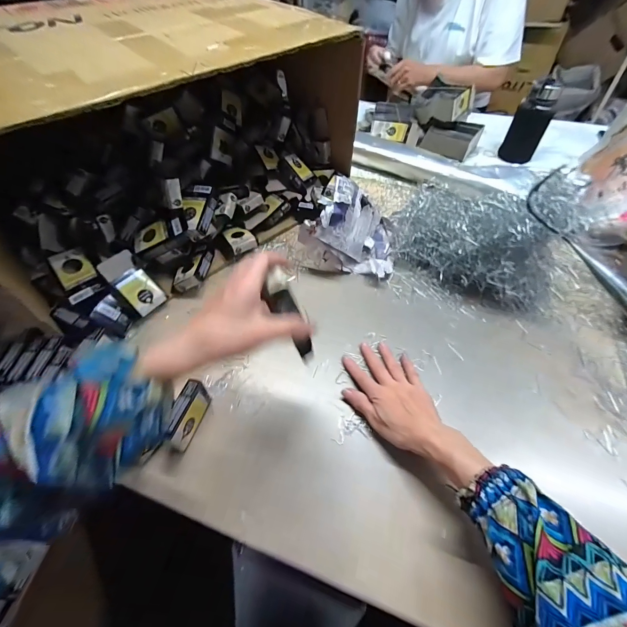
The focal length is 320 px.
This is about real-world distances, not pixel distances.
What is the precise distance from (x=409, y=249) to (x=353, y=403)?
300 millimetres

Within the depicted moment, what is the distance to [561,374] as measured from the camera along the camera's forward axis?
47.1 cm

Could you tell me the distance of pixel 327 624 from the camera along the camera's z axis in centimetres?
36.1

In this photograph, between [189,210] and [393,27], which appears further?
[393,27]

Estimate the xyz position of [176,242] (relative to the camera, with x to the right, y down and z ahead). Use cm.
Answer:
(-22.7, -11.8, 52.5)

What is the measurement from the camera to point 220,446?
41.5 centimetres

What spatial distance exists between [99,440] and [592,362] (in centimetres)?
59.9

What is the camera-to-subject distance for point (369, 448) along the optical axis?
1.383 ft

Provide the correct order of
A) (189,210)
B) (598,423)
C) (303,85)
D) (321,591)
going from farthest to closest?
(303,85), (189,210), (598,423), (321,591)

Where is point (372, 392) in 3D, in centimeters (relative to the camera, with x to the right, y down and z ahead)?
(7.7, 10.2, 42.9)

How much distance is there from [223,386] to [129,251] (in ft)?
0.89

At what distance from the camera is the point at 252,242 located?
1.952ft

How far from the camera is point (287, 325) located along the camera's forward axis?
1.000 ft

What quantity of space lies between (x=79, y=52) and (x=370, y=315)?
21.83 inches

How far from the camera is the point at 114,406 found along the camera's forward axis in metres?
0.22

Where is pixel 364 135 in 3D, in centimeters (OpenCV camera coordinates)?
(12.8, -44.9, 78.2)

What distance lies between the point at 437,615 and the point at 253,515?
0.674 ft

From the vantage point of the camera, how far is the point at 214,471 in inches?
15.70

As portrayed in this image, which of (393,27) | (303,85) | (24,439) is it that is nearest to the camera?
(24,439)

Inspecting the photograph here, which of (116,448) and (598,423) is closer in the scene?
(116,448)

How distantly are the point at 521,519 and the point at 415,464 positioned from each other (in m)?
0.13

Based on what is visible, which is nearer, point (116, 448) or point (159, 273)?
point (116, 448)

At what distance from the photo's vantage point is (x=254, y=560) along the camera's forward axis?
1.235 ft
